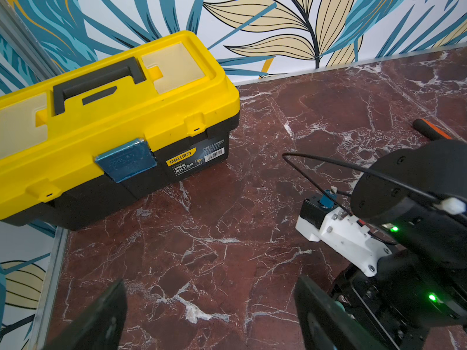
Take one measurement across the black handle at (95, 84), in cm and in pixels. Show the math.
Actual span ~ 12.7 cm
Edge pixels: (53, 101), (139, 67)
Span in the image = sqrt((139 - 53)**2 + (101 - 67)**2) = 92 px
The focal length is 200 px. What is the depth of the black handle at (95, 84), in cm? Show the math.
Depth = focal length * actual span / span in the image = 200 * 12.7 / 92 = 27.6 cm
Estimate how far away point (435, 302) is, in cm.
15.1
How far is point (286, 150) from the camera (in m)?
0.413
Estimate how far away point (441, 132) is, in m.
0.378
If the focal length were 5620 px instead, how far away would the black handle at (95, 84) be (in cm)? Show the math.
Depth = focal length * actual span / span in the image = 5620 * 12.7 / 92 = 775.8 cm
